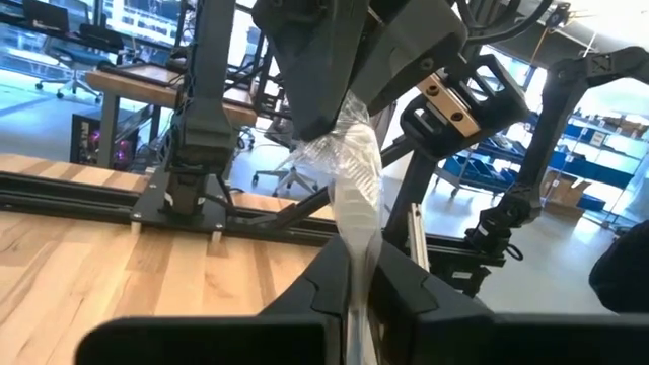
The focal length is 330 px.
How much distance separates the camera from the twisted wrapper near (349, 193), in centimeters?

About 8.8 cm

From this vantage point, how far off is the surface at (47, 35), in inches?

About 118.3 in

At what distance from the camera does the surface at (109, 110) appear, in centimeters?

About 146.6 cm

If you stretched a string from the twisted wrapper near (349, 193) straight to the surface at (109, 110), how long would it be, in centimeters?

About 172.9 cm

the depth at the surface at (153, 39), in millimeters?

About 3527 mm

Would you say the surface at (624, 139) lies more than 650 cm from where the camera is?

No

